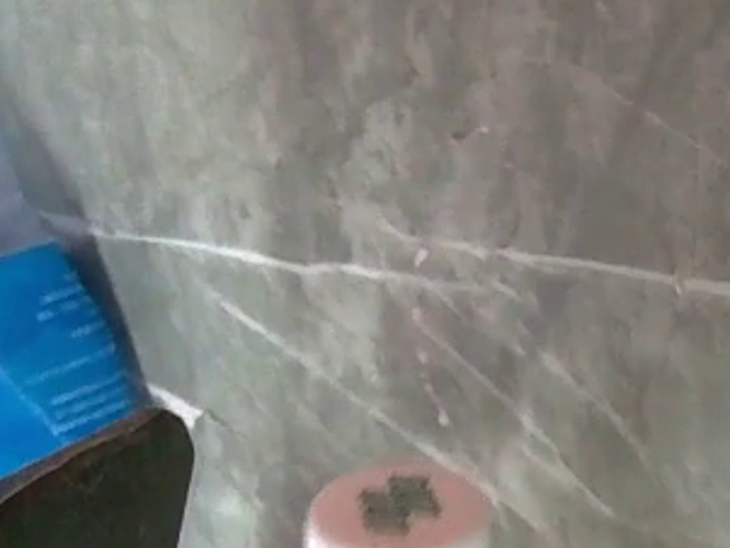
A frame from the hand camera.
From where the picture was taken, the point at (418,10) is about nineteen centimetres away.
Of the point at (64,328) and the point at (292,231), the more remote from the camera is the point at (64,328).
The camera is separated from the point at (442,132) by nineteen centimetres.
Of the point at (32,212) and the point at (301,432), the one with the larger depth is the point at (32,212).
